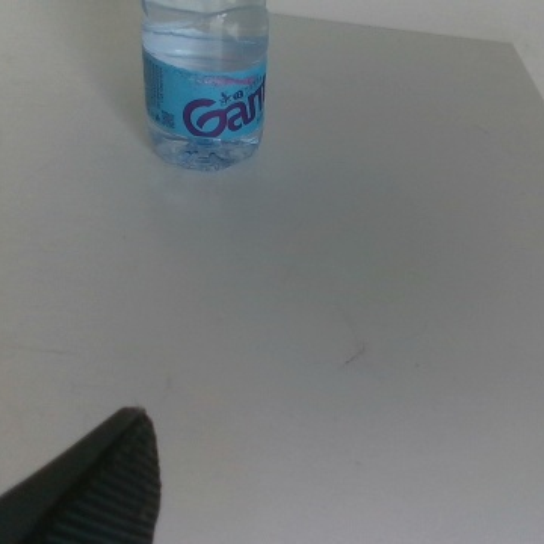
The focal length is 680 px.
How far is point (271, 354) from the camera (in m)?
0.289
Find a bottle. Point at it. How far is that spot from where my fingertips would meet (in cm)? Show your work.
Where the fingertips would meet: pixel (364, 460), depth: about 11.9 cm
Bottle: pixel (203, 35), depth: about 34.2 cm
Ahead = object depth - fingertip depth = 34.2 - 11.9 = 22.3 cm
Right of the fingertips: about -6.7 cm
Down from the fingertips: about -15.2 cm
Straight-line distance = sqrt(ahead^2 + right^2 + down^2) = sqrt(22.3^2 + (-6.7)^2 + (-15.2)^2) = 27.8 cm
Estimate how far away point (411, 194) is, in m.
0.404
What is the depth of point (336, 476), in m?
0.245
